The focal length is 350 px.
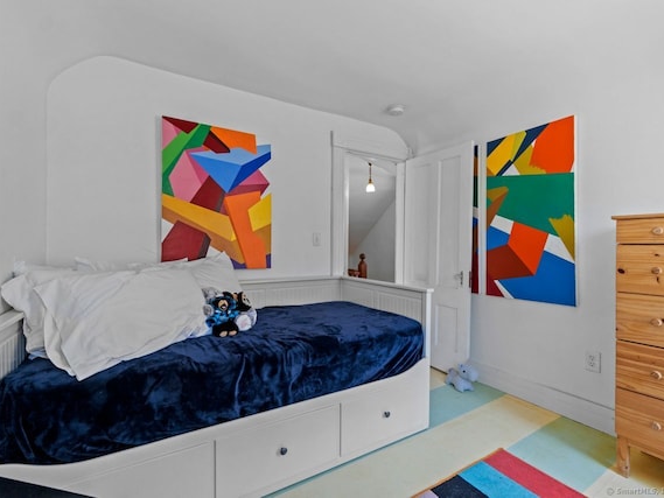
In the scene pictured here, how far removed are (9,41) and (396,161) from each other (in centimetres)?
277

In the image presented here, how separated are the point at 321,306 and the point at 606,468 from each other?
1.80m

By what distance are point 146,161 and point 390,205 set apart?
386 cm

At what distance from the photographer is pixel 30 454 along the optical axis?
1122 millimetres

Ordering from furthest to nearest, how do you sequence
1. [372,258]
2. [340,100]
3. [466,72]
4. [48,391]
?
[372,258] > [340,100] > [466,72] > [48,391]

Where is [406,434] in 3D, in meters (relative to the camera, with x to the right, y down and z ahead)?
(0.43, 1.06, 1.98)

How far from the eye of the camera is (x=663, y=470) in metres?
1.70

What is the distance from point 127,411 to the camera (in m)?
1.25

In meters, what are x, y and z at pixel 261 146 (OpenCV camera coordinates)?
(-0.52, -0.77, 2.59)

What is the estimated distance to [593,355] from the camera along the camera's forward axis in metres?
2.15

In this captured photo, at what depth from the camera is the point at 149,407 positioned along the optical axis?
1.29 metres

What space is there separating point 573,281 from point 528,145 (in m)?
0.98

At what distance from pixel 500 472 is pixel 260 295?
178 cm

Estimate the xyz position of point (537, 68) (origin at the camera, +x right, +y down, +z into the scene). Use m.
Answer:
(1.25, -1.10, 2.10)

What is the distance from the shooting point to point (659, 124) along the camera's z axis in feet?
6.20

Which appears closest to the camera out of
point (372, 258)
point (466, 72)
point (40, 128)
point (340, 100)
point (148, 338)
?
point (148, 338)

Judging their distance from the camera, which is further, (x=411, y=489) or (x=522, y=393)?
(x=522, y=393)

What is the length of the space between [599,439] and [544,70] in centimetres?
219

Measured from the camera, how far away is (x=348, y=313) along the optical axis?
2309 millimetres

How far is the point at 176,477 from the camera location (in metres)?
1.34

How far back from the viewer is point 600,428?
6.81 feet

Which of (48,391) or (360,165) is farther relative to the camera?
(360,165)

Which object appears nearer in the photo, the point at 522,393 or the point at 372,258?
the point at 522,393
